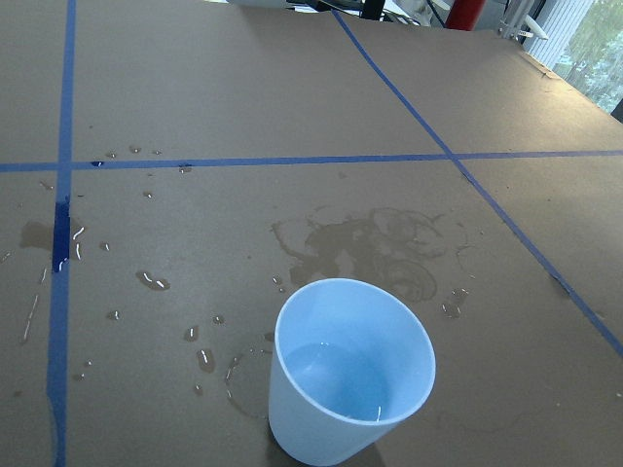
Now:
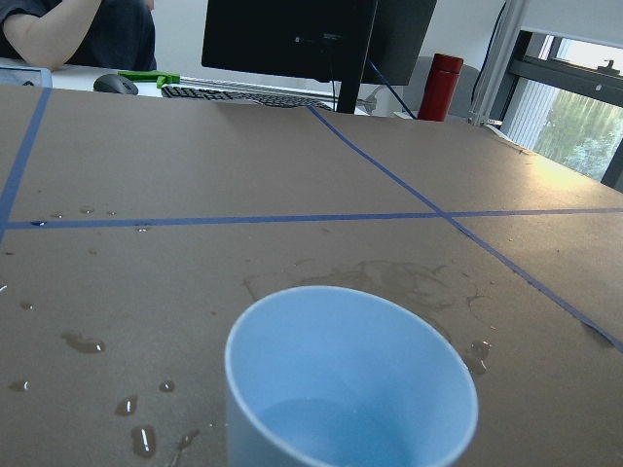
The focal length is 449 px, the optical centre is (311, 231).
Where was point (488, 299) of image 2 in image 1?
[474, 249]
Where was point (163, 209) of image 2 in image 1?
[200, 148]
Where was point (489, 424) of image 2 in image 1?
[453, 358]
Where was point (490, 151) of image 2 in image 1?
[512, 73]
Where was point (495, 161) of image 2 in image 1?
[515, 88]
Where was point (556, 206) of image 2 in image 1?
[561, 147]
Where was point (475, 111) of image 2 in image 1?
[507, 21]
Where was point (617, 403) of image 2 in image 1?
[557, 346]
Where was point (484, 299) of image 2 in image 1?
[471, 249]
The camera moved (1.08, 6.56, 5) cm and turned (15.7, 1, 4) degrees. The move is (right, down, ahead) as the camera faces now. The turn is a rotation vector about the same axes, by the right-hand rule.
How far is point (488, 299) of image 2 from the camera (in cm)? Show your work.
In image 1: (474, 249)
Lens distortion: small
With the camera's turn undone = (474, 249) rotated by (-15.7, -1, -4) degrees = (478, 364)
Parallax in y = 364 - 299 = 65 px
Pixels from centre = 364 - 231 = 133 px
Depth = (focal length * move down - pixels from centre * move ahead) / parallax = (449 * 6.56 - 133 * 5) / 65 = (2945.44 - 665) / 65 = 2280.44 / 65 = 35.1 cm
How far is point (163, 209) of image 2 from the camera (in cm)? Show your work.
In image 1: (200, 148)
Lens distortion: small
With the camera's turn undone = (200, 148) rotated by (-15.7, -1, -4) degrees = (192, 280)
Parallax in y = 280 - 209 = 71 px
Pixels from centre = 280 - 231 = 49 px
Depth = (focal length * move down - pixels from centre * move ahead) / parallax = (449 * 6.56 - 49 * 5) / 71 = (2945.44 - 245) / 71 = 2700.44 / 71 = 38.0 cm
